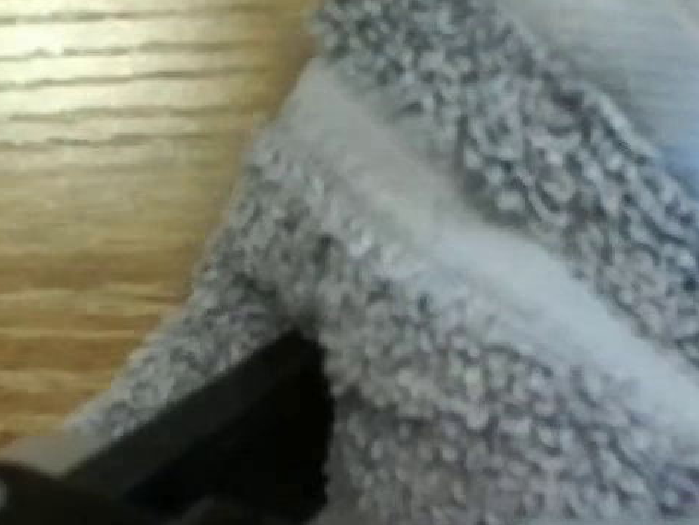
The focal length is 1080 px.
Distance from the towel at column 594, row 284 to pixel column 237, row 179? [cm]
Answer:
roughly 5.0 cm
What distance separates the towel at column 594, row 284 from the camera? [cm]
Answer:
roughly 12.8 cm
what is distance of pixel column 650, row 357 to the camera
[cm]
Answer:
roughly 12.5 cm
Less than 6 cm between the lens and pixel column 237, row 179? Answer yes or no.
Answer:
no
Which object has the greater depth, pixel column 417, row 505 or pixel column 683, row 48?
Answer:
pixel column 683, row 48
